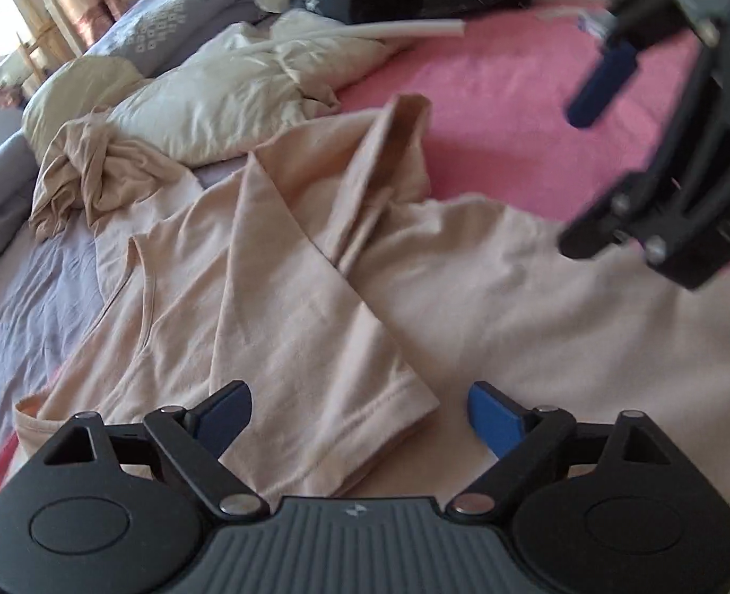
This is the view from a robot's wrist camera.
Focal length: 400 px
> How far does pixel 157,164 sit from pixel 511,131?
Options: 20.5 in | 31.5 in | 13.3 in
13.3 in
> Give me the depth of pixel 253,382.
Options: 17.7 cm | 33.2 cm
17.7 cm
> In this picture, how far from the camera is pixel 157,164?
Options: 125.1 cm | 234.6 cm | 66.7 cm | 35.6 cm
35.6 cm
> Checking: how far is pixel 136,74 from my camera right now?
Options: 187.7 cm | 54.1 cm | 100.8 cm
54.1 cm
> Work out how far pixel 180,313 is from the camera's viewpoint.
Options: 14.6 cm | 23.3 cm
23.3 cm
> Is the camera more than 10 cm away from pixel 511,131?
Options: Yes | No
Yes
